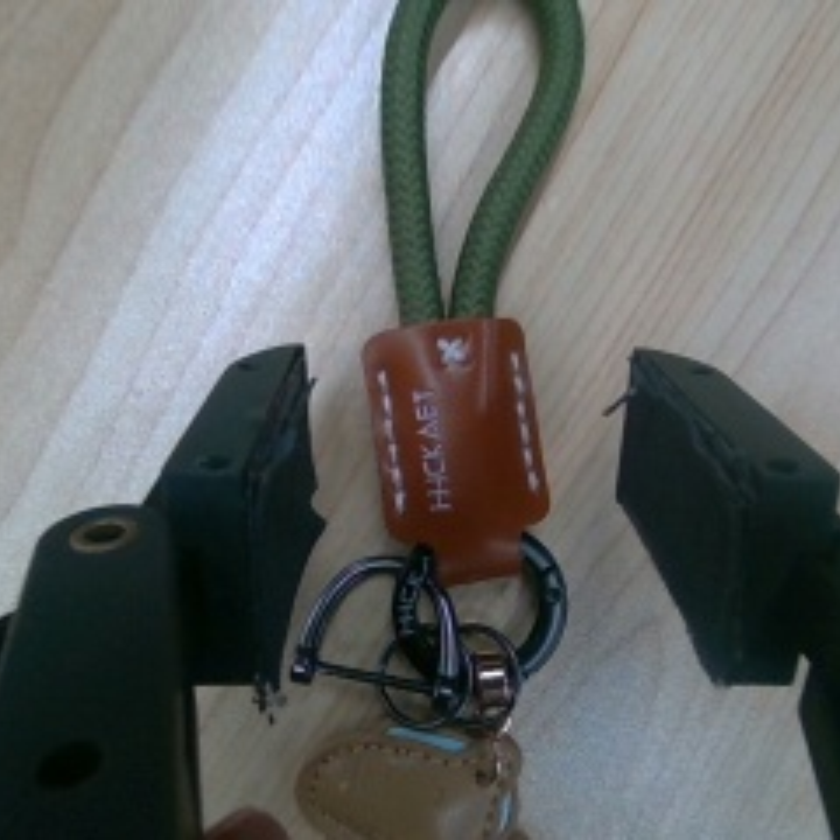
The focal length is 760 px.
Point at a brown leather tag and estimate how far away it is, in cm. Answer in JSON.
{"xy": [460, 449], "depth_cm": 11.4}
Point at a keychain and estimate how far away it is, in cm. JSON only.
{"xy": [411, 778], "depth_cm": 11.9}
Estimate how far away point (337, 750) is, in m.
0.120
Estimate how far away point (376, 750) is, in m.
0.119
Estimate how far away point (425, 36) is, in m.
0.121
